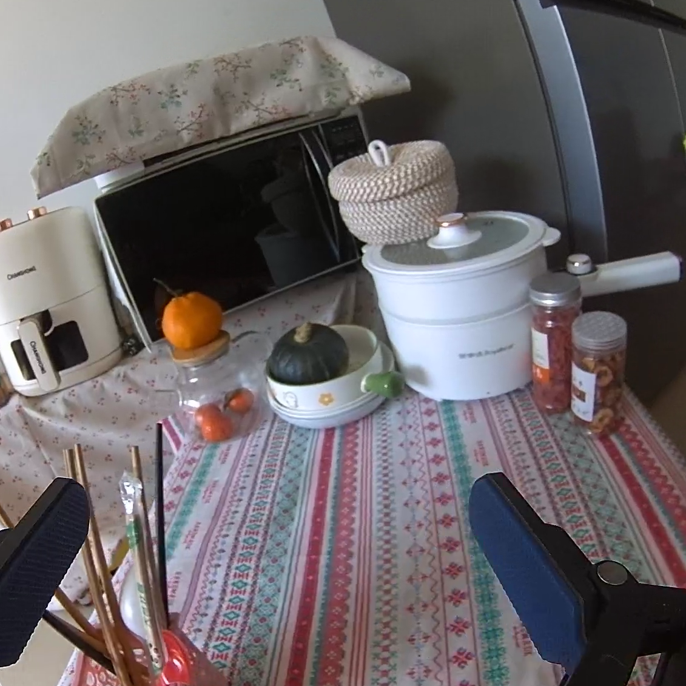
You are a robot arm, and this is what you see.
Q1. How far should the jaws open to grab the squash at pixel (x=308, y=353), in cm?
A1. 10.0

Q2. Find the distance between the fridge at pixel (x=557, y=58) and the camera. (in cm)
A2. 44.6

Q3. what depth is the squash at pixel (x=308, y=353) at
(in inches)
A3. 21.7

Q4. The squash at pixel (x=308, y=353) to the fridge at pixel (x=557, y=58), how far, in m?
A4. 0.552

